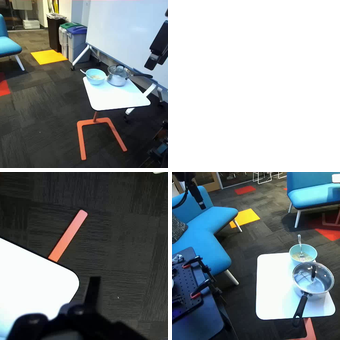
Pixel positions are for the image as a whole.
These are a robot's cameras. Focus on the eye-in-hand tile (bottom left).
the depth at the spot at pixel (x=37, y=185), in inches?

46.5 inches

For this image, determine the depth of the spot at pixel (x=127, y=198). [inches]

47.4 inches

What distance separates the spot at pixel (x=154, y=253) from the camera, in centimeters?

131.5 centimeters

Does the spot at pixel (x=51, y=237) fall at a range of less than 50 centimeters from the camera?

no

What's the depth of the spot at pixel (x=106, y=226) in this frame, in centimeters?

125.4 centimeters

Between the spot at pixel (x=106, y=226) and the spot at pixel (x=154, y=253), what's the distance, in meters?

0.303 meters

